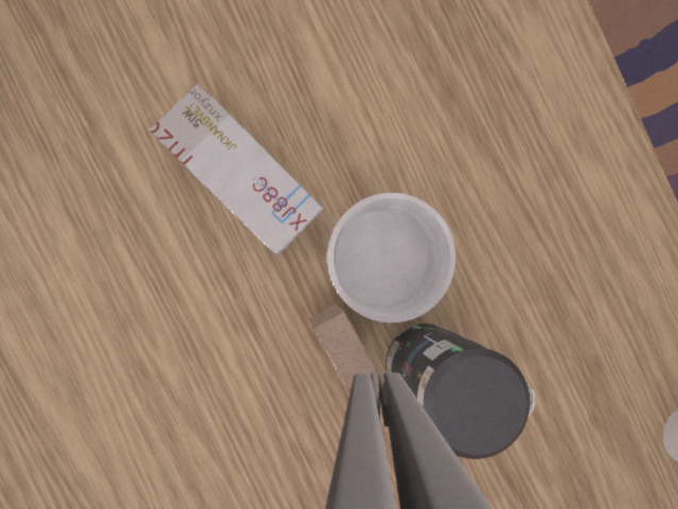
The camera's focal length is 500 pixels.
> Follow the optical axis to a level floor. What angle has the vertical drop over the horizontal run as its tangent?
84 deg
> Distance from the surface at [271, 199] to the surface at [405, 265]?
12.6 cm
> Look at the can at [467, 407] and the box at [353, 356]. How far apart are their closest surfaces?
1.8 cm
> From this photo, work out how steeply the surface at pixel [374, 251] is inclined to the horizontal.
0 deg
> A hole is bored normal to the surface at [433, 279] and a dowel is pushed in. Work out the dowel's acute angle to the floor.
8 deg
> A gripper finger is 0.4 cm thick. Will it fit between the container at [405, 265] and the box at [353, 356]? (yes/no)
yes
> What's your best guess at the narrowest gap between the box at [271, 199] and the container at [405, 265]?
1.4 cm
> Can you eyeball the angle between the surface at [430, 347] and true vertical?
0 deg
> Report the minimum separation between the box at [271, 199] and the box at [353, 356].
5.7 cm
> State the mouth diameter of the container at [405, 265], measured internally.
8.7 cm
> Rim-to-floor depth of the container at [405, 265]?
4.1 cm
